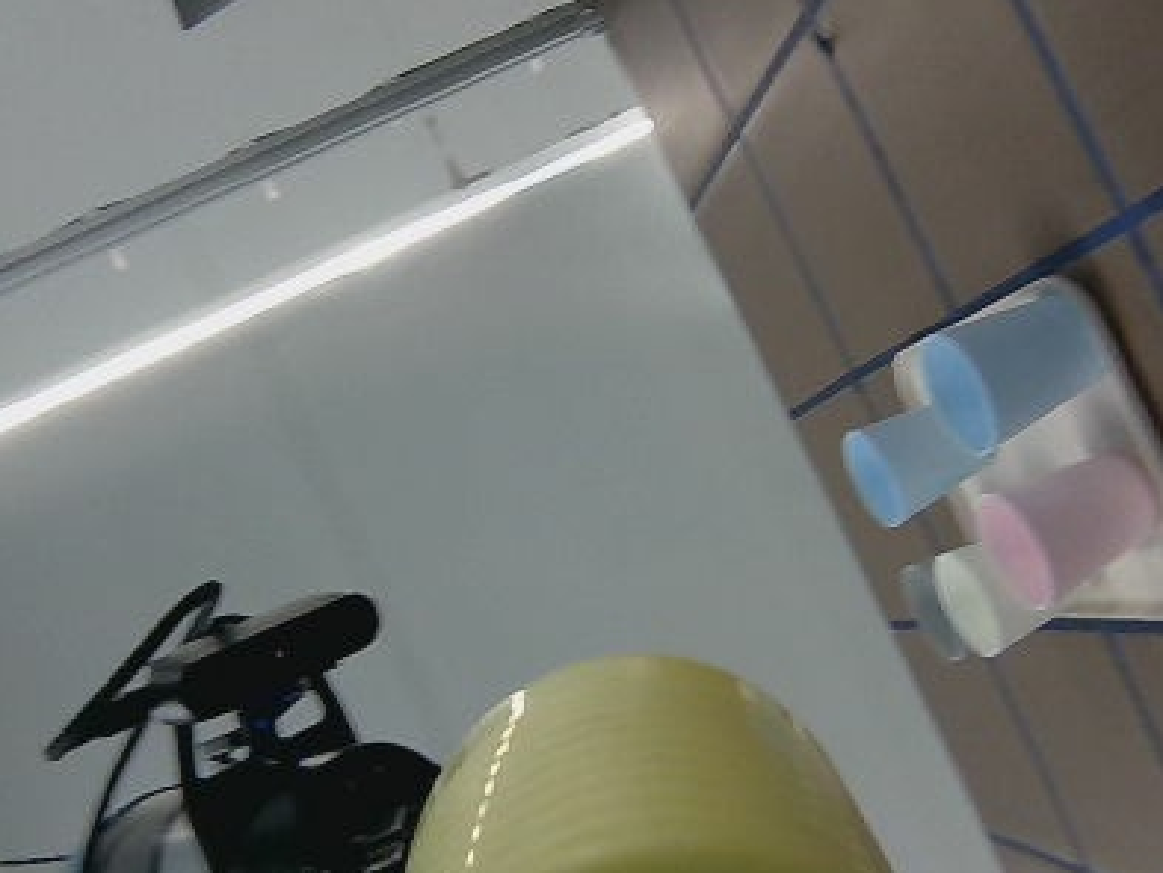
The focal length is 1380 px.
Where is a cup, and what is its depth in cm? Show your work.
Position in the image: (1001, 368)
Endpoints: (936, 406), (1093, 328)
Size in pixels = √((1093 - 936)² + (406 - 328)²) = 175 px
True size ≈ 9.6 cm
Distance from the camera = focal length × true size / size in pixels = 1380 × 9.6 / 175 = 75.7 cm
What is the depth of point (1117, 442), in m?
0.821
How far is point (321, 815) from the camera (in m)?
0.443
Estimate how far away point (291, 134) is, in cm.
142.0
